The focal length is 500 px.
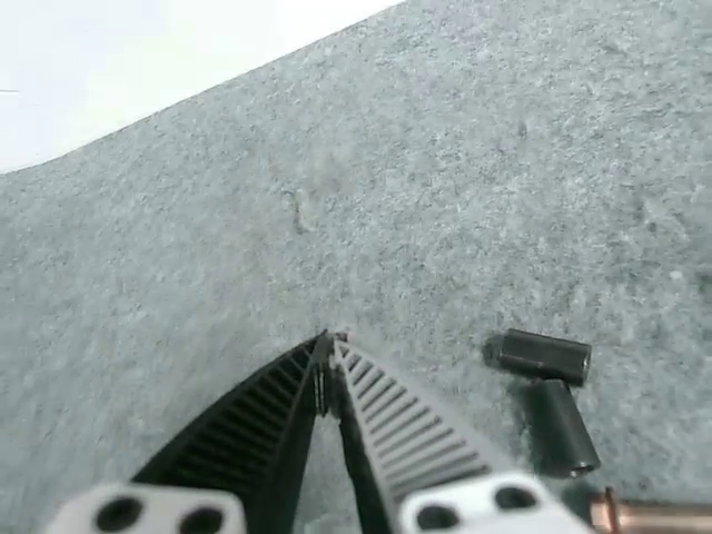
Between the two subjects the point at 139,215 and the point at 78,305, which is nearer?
the point at 78,305

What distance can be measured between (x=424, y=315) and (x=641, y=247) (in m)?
0.10

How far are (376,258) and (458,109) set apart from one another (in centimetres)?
11.9

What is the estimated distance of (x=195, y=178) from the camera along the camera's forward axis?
39.1 cm

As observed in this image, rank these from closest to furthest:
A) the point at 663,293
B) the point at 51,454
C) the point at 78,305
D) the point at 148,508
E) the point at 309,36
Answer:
the point at 148,508 < the point at 663,293 < the point at 51,454 < the point at 78,305 < the point at 309,36

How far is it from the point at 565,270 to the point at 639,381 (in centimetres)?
5.8

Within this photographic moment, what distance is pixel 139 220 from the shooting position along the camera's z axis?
0.39m

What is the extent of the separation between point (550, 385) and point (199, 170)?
306 mm

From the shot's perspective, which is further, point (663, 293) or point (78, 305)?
point (78, 305)

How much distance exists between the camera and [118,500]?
0.239 feet

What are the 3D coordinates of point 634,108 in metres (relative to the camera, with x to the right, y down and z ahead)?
(0.150, -0.086, 0.271)

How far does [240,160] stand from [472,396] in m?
0.25

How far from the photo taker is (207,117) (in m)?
0.44

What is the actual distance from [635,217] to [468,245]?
0.08 meters

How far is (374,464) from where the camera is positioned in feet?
0.28

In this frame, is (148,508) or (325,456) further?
(325,456)

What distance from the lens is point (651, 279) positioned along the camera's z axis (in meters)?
0.22

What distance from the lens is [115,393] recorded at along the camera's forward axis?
0.982 ft

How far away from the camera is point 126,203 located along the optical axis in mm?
412

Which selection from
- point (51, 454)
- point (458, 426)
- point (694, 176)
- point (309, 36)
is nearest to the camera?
point (458, 426)

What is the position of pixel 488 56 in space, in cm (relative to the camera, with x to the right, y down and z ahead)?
(9.0, -14.3, 34.1)

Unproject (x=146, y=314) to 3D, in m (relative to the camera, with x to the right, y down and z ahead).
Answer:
(-0.136, 0.030, 0.327)

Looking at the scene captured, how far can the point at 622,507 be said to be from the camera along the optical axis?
170 millimetres
